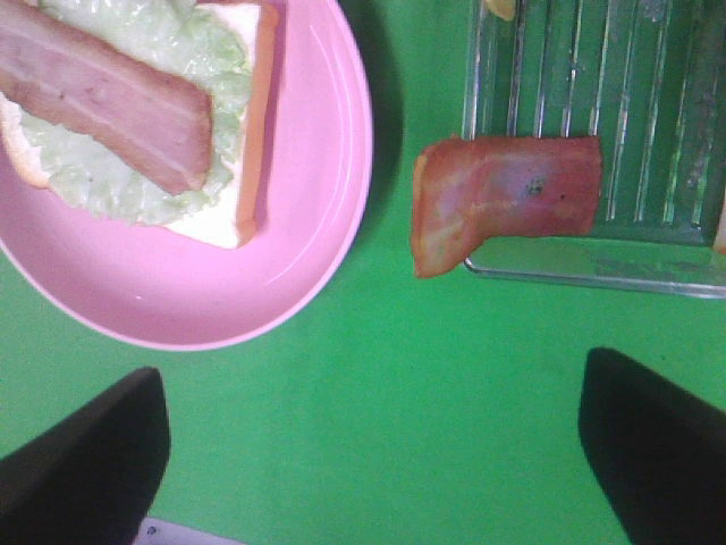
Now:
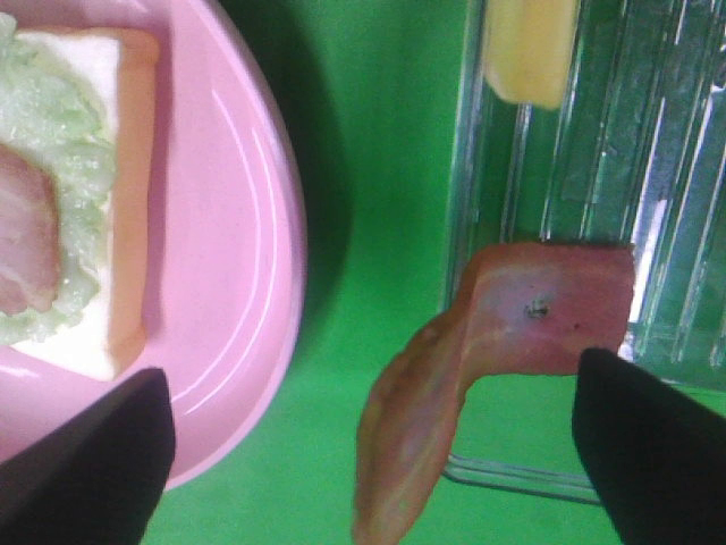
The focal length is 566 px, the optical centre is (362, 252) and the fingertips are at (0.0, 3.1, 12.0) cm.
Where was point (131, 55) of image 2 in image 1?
[265, 16]
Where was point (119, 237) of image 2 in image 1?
[249, 140]
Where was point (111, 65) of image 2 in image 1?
[254, 21]
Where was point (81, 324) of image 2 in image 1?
[218, 204]
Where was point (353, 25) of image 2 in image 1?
out of view
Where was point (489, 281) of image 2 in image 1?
[497, 160]
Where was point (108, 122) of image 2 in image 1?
[249, 58]
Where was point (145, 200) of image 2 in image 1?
[263, 122]
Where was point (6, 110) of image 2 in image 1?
[186, 52]
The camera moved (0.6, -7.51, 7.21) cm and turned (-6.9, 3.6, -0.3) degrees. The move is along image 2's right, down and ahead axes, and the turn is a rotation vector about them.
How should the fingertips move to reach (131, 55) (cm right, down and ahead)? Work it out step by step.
In image 1: (265, 16)
Lens distortion: small
Corrected for the turn = (265, 16) rotated by (6.9, -3.6, 0.3) degrees = (222, -73)
Disparity in y = -73 − 55 = -128 px
Pixels from centre = -73 − 252 = -325 px
Depth = (focal length × move down − pixels from centre × move ahead) ÷ disparity = (566 × (-7.51) − (-325) × 7.21) ÷ (-128) = (-4250.66 − (-2343.25)) ÷ (-128) = -1907.41 ÷ (-128) = 14.9 cm
Right of the camera = (x − centre x) × depth ÷ focal length = (131 − 362) × 14.9 ÷ 566 = -6.1 cm
Down from the camera = (y − centre y) × depth ÷ focal length = (55 − 252) × 14.9 ÷ 566 = -5.2 cm
From the fingertips = (right, down, depth) − fingertips = (-6.1, -5.2, 14.9) − (0.0, 3.1, 12.0) = (-6.1, -8.3, 2.9) cm
Between the fingers? no
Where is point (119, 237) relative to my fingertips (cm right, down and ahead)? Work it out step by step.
In image 1: (249, 140)
Lens distortion: small
Corrected for the turn = (249, 140) rotated by (6.9, -3.6, 0.3) degrees = (208, 64)
Disparity in y = 64 − 237 = -173 px
Pixels from centre = 64 − 252 = -188 px
Depth = (focal length × move down − pixels from centre × move ahead) ÷ disparity = (566 × (-7.51) − (-188) × 7.21) ÷ (-173) = (-4250.66 − (-1355.48)) ÷ (-173) = -2895.18 ÷ (-173) = 16.7 cm
Right of the camera = (x − centre x) × depth ÷ focal length = (119 − 362) × 16.7 ÷ 566 = -7.2 cm
Down from the camera = (y − centre y) × depth ÷ focal length = (237 − 252) × 16.7 ÷ 566 = -0.4 cm
From the fingertips = (right, down, depth) − fingertips = (-7.2, -0.4, 16.7) − (0.0, 3.1, 12.0) = (-7.2, -3.5, 4.7) cm
Between the fingers? no
